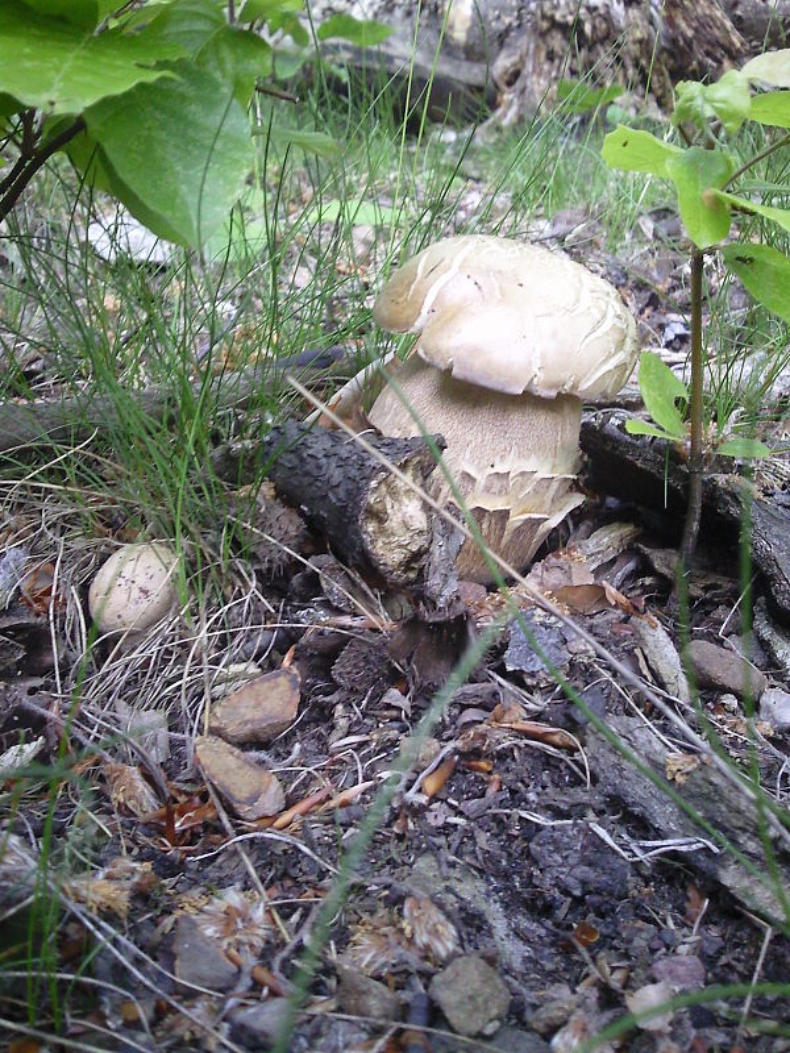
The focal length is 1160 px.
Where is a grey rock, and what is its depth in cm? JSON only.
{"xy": [470, 995], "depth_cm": 30.1}
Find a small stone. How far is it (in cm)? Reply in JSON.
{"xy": [258, 708], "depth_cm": 38.6}
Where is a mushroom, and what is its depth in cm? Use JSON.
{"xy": [503, 379], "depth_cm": 41.4}
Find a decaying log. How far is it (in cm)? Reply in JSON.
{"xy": [353, 495], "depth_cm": 41.1}
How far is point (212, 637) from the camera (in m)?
0.416
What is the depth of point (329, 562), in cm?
42.8
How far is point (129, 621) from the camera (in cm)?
40.9
